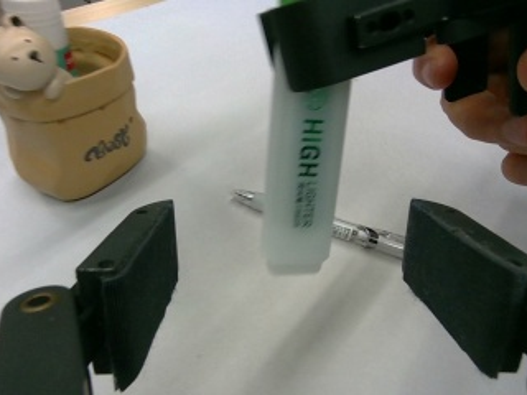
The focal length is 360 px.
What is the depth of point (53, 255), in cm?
20.2
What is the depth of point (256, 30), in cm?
42.4
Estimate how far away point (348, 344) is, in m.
0.18
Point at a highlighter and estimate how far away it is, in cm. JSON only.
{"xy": [308, 112], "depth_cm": 10.8}
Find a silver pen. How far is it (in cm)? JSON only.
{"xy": [373, 239], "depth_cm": 21.6}
